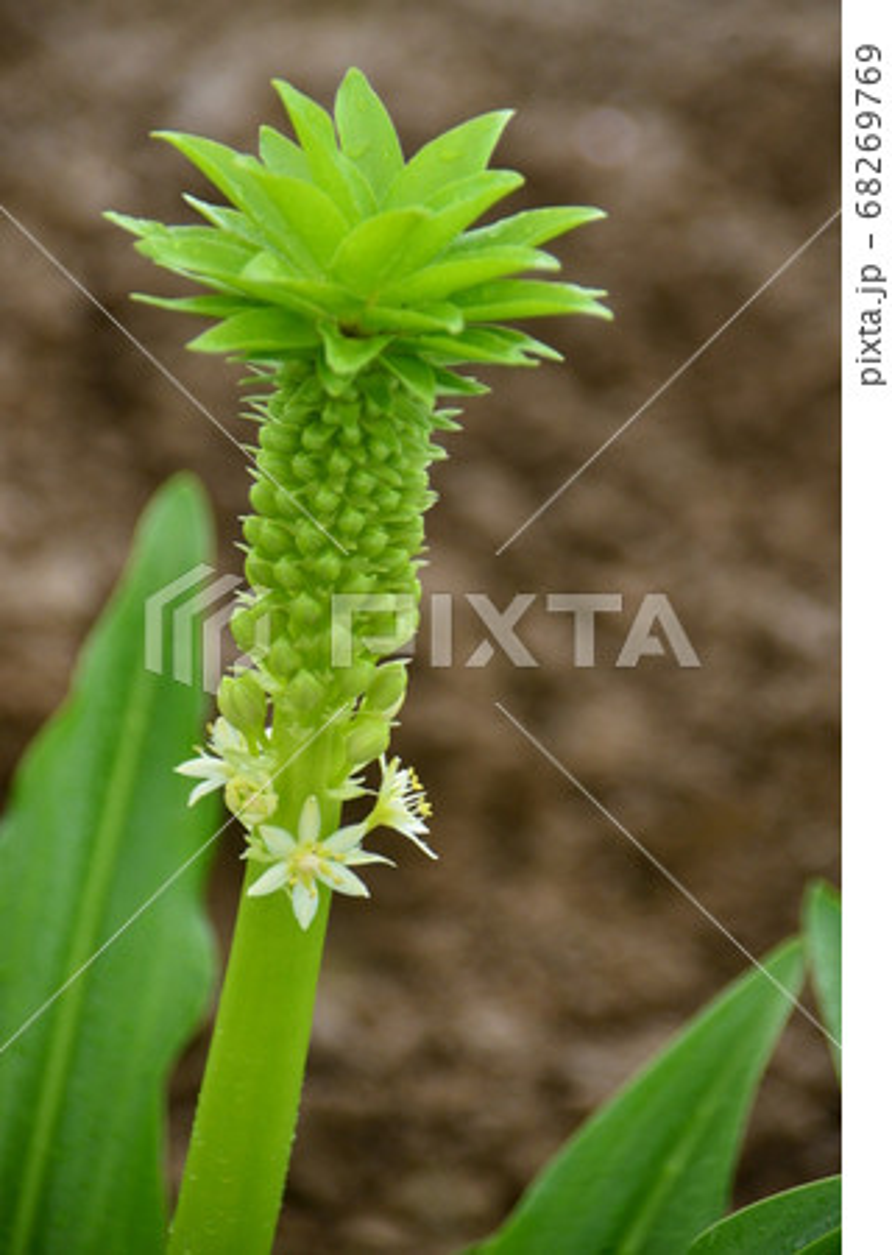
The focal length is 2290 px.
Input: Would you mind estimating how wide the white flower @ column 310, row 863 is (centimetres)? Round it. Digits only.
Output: 2
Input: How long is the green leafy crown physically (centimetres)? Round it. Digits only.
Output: 8
